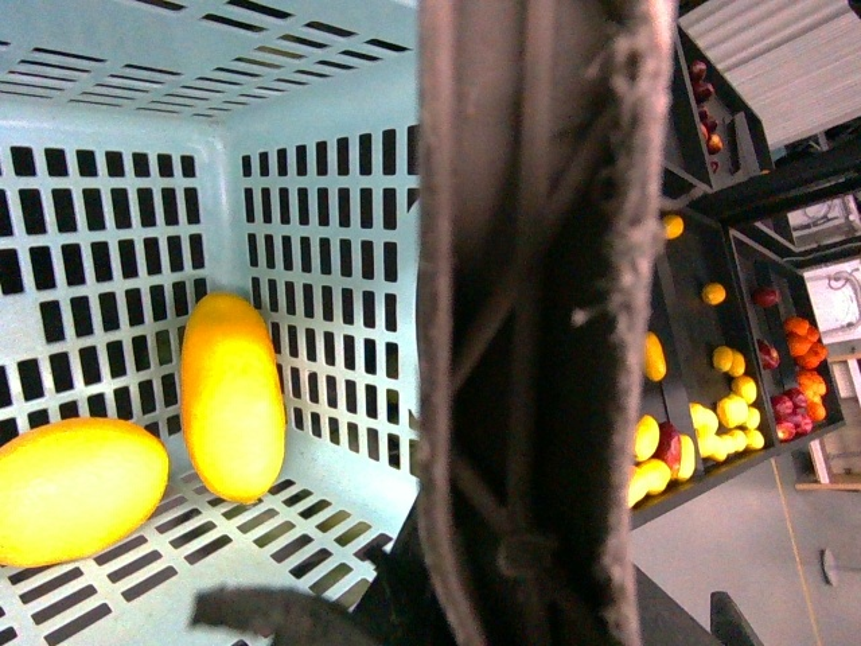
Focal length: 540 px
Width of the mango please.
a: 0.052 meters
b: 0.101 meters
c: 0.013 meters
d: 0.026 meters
a
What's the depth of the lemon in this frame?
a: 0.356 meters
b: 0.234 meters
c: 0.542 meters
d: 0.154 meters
b
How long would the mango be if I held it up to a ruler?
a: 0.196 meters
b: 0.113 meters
b
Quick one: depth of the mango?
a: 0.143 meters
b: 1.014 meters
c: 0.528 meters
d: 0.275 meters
d
